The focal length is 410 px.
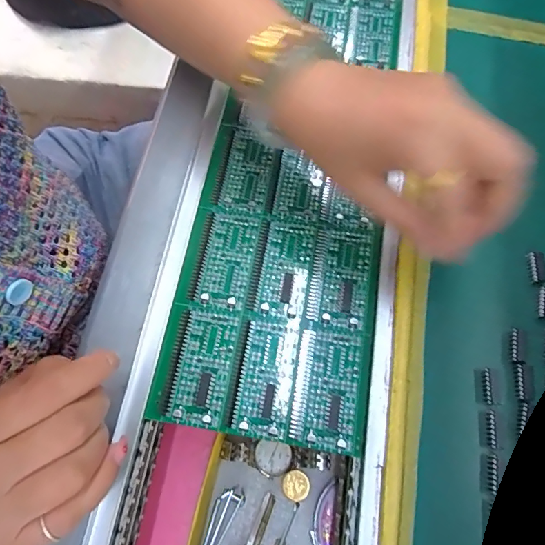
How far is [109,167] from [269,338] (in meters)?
0.317

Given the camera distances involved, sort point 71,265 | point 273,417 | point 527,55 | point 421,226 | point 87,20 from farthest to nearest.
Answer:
point 87,20
point 527,55
point 71,265
point 273,417
point 421,226

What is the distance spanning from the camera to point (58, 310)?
0.928 ft

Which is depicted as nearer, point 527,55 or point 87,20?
point 527,55

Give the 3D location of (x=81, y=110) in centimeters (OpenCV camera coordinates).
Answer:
(-30.1, -25.5, 64.8)

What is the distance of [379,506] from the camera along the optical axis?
21.6 cm

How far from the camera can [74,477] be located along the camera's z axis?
0.175 m

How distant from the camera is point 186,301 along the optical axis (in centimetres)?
26.1

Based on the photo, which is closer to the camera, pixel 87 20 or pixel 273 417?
pixel 273 417

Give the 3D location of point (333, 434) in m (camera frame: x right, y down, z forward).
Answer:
(0.035, 0.093, 0.234)

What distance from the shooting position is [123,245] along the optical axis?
0.261m

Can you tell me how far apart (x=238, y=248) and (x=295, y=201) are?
2.06 inches

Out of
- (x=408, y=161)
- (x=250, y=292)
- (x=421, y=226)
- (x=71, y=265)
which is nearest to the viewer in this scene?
(x=408, y=161)

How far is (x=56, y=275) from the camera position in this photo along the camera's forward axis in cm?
28.5

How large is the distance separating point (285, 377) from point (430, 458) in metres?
0.091

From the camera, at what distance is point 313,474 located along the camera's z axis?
0.294 metres

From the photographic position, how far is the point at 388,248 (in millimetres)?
265

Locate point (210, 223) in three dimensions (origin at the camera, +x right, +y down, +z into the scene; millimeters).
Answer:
(-43, -33, 281)

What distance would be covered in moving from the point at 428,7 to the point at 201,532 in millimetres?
430

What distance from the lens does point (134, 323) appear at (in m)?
0.247

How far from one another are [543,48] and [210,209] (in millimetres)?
293

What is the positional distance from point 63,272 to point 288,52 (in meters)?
0.207

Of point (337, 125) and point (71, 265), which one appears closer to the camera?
point (337, 125)
